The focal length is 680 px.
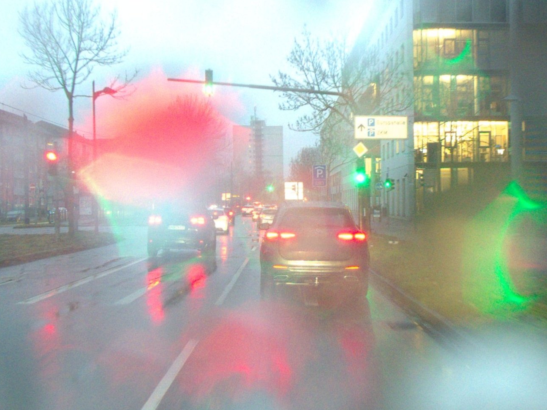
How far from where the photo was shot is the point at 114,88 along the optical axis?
27.9 m

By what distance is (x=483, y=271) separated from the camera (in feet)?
40.9

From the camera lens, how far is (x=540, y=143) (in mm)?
52499

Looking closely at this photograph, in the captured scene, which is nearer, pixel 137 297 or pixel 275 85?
pixel 137 297

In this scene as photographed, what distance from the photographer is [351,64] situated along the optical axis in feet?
80.8

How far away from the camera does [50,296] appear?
11540mm

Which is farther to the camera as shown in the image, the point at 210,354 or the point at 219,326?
the point at 219,326

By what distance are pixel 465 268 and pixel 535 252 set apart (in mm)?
7152

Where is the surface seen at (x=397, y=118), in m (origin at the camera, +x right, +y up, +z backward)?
(4.55, 3.03, -24.78)

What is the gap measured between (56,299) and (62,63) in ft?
61.3

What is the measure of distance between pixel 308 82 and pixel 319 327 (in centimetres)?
1559

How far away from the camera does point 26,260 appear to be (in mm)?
18749

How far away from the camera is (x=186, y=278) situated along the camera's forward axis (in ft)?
66.0

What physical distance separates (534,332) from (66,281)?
952cm

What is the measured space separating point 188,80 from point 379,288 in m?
16.1

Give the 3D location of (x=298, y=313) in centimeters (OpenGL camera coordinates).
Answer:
(39, -161, -1055)

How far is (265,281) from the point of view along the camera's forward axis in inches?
419

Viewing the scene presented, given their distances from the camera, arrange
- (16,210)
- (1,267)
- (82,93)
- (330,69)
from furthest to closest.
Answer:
(16,210) → (82,93) → (330,69) → (1,267)

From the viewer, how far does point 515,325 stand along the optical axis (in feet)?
23.8

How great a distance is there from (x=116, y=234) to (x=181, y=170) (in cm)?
1250

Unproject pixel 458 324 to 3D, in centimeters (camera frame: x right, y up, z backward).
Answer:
(219, -135, -794)

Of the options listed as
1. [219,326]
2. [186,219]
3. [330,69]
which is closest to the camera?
[219,326]

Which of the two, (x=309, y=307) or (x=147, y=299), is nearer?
(x=309, y=307)
